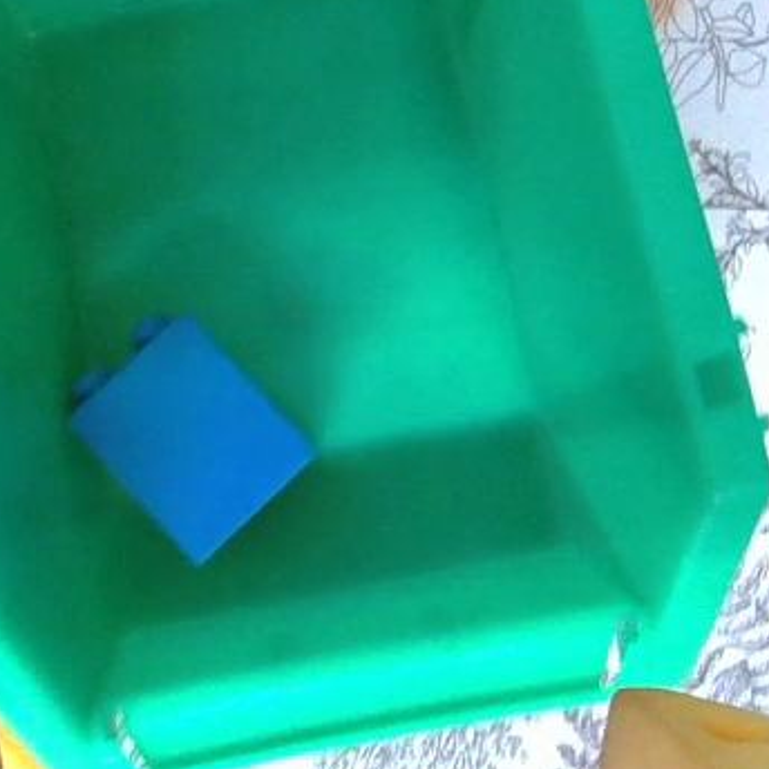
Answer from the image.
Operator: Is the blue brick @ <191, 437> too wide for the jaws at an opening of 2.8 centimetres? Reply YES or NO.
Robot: YES
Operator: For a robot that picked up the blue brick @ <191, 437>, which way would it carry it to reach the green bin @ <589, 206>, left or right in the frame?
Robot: right
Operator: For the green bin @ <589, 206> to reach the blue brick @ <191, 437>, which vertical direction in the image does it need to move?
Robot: down
